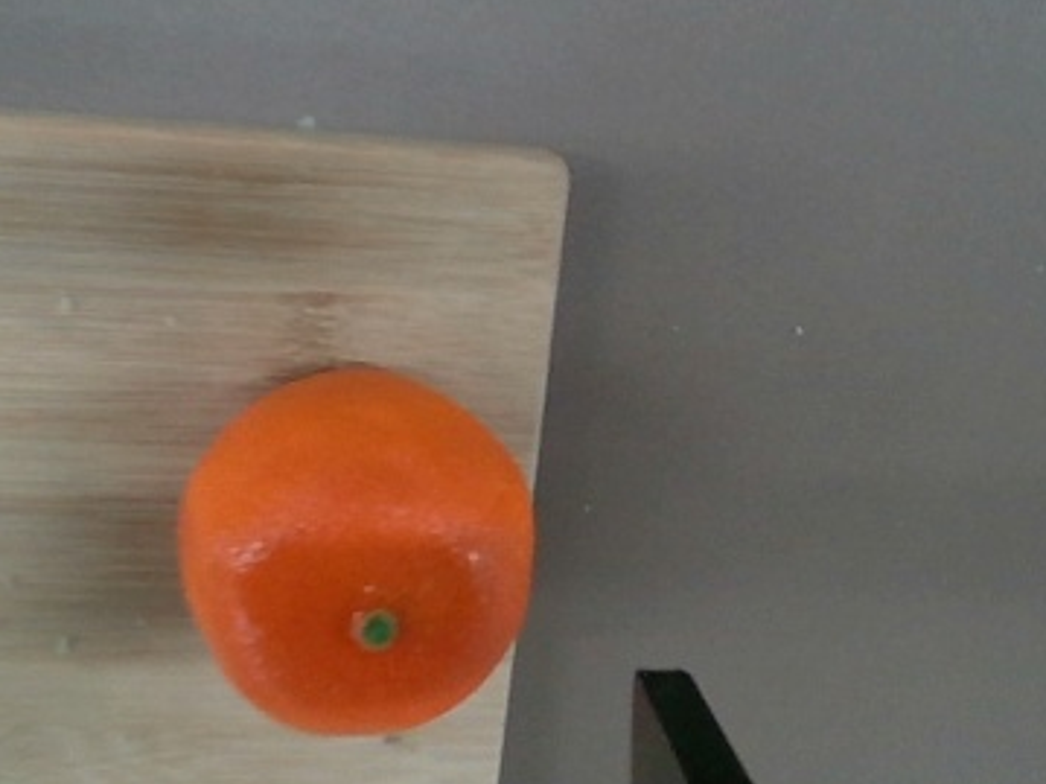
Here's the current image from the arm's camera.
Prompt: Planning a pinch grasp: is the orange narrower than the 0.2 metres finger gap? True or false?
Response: True.

